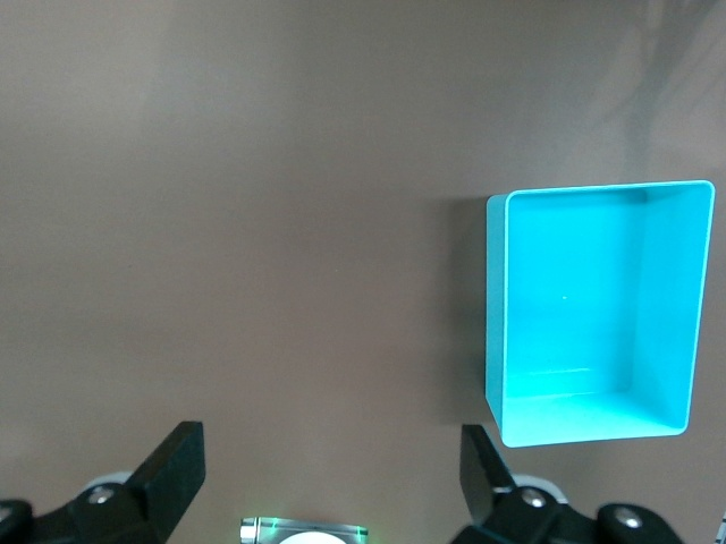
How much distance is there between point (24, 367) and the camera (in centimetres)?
57.3

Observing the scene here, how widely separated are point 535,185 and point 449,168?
0.112m

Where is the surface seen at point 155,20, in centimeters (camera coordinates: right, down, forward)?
(-23.3, -28.0, 48.1)

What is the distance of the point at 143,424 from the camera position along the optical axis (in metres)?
0.594

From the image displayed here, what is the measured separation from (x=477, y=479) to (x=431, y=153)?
1.475 ft

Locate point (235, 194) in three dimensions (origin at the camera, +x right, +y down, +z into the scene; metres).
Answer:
(-0.157, -0.095, 0.525)

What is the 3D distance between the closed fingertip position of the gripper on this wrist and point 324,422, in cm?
46.2

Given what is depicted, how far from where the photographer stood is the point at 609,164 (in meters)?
0.541

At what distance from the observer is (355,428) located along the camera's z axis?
605mm

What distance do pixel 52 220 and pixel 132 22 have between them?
25.2 cm

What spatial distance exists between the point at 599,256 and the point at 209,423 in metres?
0.564

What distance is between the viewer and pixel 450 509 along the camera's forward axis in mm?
637

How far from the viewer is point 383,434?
1.994ft

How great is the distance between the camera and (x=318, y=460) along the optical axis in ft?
2.014

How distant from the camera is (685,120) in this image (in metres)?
0.528

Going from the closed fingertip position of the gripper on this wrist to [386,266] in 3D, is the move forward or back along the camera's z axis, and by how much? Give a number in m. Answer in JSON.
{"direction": "forward", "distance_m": 0.391}

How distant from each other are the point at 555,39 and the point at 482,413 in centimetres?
48.2

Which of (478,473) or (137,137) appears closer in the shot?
(478,473)

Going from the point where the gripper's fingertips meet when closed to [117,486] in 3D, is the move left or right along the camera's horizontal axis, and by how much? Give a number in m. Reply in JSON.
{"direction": "left", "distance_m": 0.053}

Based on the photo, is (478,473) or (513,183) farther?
(513,183)

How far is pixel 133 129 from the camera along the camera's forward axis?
0.506m

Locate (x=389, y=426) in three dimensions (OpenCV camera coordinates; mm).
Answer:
(32, 211, 605)

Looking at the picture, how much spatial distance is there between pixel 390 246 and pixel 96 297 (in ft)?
1.239

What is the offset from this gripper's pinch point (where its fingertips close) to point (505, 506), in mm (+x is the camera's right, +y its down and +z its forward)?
(44, -4, -60)
